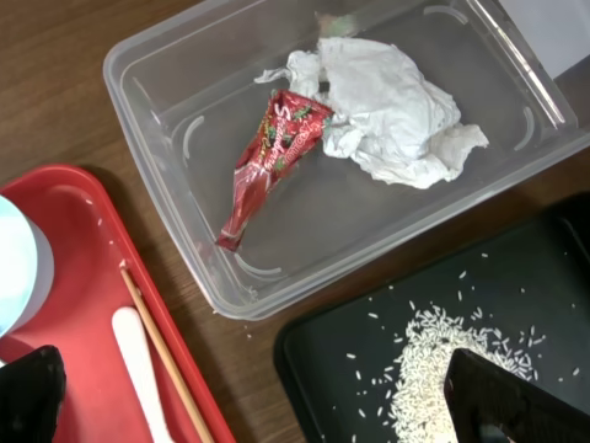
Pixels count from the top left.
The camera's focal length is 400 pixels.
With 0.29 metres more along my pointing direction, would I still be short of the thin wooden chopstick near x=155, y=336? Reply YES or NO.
NO
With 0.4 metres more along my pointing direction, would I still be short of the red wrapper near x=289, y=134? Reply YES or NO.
NO
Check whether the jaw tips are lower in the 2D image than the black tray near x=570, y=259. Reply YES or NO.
YES
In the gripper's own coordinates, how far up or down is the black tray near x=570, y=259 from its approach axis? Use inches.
3.4 inches down
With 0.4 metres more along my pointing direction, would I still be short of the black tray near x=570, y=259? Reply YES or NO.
NO
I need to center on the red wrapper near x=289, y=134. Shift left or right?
Right
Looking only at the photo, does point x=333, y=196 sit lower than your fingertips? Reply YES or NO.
NO
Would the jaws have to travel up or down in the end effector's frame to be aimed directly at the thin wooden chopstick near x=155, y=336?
Down
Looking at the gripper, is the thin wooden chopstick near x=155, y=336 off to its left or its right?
Left
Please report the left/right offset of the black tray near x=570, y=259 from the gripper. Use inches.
9.8 inches right
